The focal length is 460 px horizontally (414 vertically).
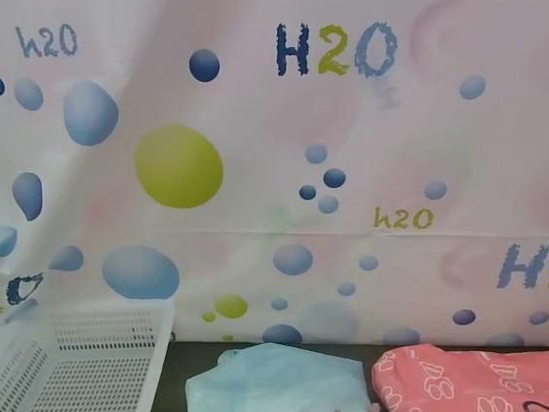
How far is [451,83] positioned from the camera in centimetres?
56.2

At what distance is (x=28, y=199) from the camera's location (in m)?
0.603

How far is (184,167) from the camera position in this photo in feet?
2.084

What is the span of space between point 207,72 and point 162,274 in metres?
0.338

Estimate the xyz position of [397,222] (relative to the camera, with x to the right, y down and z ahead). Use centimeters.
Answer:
(16.9, 2.7, 65.0)

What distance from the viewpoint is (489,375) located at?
615 millimetres

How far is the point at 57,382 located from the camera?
686 mm

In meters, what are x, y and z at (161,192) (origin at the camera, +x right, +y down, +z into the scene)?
(-0.161, -0.020, 0.655)

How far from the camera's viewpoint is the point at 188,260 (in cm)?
70.4

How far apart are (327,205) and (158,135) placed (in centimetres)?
24.9

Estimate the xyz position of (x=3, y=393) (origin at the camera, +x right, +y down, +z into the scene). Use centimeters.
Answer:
(-39.7, 30.1, 62.2)

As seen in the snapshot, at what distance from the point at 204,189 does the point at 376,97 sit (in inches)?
10.09

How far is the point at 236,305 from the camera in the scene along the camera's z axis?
0.737 m

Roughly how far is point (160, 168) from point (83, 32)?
200 millimetres

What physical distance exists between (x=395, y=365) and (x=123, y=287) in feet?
1.438

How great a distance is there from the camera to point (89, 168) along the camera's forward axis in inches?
25.62

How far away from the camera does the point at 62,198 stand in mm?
619
